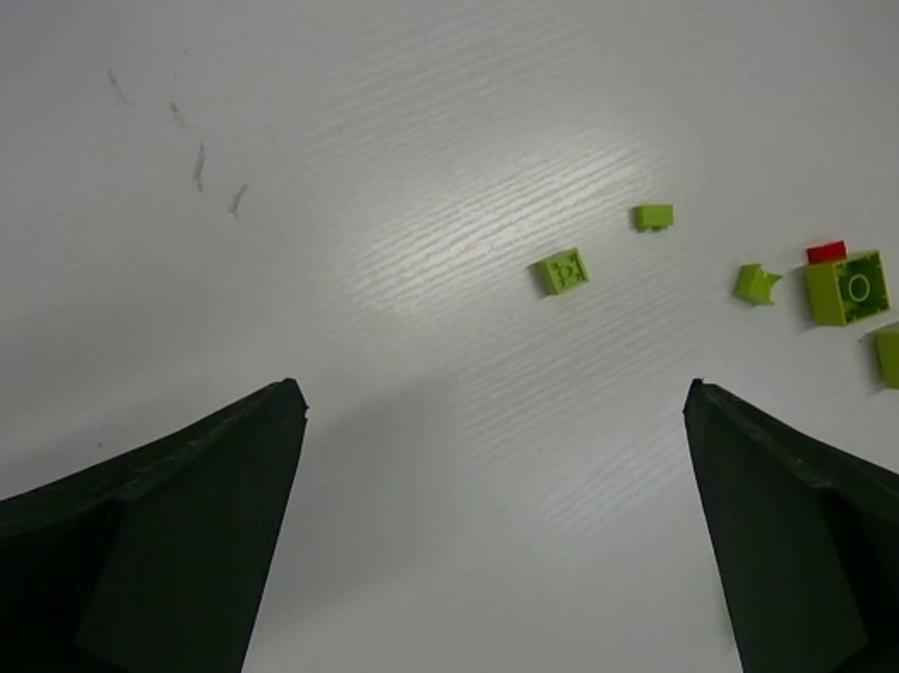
Prompt: Which side of the image centre is crowded by the tiny red plastic lego brick @ [826, 254], left or right?
Response: right

Prompt: If you removed whichever of the tiny red plastic lego brick @ [826, 254] or the small square yellow-green lego brick @ [562, 271] is further left in the image, which would remain?
Response: the tiny red plastic lego brick

